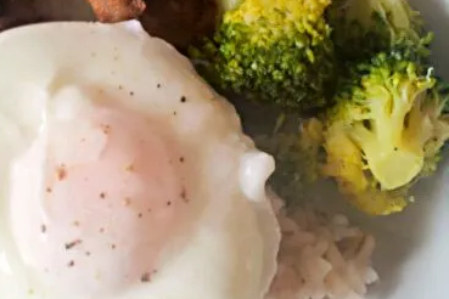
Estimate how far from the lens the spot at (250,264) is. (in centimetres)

32.9

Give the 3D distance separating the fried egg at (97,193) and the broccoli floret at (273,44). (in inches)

2.5

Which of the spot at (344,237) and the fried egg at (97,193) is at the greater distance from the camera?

spot at (344,237)

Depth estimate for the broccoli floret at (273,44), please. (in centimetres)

34.6

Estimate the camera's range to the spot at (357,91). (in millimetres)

352

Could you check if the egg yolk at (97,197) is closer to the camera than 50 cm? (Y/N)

Y

